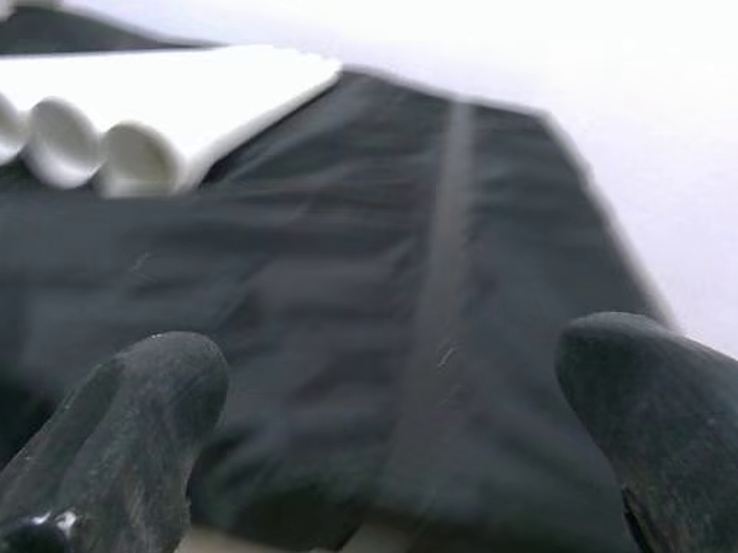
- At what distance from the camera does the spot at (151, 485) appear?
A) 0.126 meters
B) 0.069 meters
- B
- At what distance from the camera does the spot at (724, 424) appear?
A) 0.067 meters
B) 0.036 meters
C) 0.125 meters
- A
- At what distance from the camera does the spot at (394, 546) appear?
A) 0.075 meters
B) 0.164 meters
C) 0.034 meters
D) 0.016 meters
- B
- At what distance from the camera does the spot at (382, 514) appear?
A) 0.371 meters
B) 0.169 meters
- B
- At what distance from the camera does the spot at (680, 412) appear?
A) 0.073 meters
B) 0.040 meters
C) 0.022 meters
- A
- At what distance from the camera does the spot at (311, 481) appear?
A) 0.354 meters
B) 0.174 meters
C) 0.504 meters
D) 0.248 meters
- B
